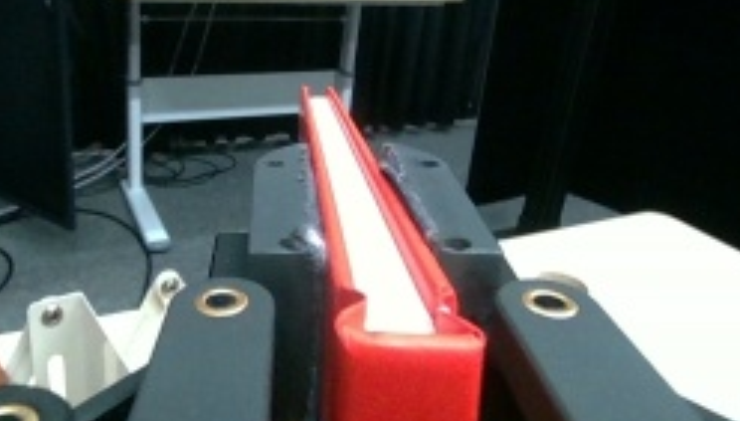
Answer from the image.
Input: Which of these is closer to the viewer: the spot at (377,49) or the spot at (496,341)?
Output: spot at (496,341)
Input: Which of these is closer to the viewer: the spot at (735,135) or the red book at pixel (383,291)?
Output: red book at pixel (383,291)
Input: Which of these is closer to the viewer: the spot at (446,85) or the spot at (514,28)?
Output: spot at (514,28)
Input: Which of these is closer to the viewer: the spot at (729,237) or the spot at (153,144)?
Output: spot at (729,237)
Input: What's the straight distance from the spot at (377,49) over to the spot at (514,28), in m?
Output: 1.00
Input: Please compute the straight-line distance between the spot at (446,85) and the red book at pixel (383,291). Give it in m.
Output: 2.88
